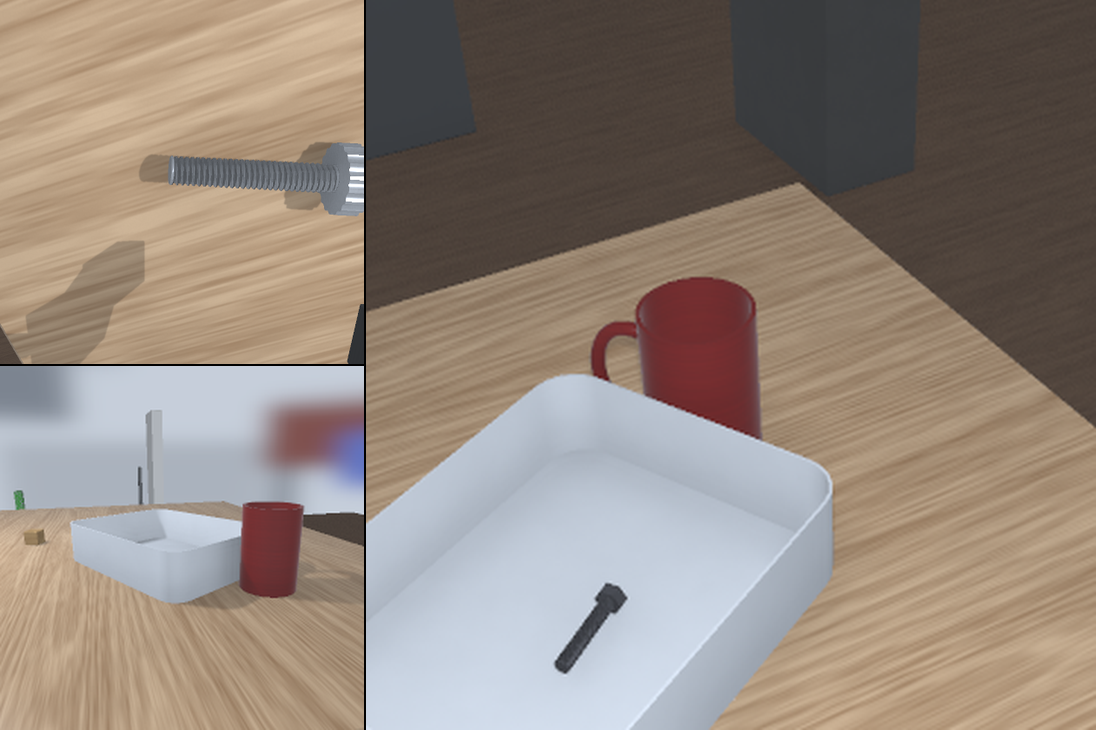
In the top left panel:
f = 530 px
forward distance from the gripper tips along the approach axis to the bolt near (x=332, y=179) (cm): 8
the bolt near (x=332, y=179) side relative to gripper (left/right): right
